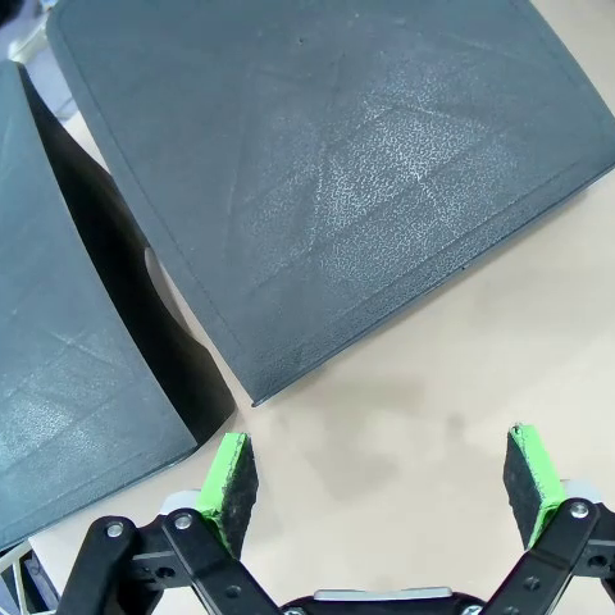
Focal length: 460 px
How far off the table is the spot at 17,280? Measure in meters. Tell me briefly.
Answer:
Measured up from the table, the spot at 17,280 is at 0.09 m.
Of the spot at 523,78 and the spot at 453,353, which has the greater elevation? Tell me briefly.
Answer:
The one that's higher is the spot at 523,78.
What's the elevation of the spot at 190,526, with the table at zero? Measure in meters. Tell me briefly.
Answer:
The spot at 190,526 is 0.16 m above the table.
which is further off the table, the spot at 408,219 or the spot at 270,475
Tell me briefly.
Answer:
Of the spot at 408,219 and the spot at 270,475, the spot at 408,219 is higher.
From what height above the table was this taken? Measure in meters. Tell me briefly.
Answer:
The camera is 0.25 m above the table.
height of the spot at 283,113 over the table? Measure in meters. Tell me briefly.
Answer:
Relative to the table, the height of the spot at 283,113 is 0.08 m.
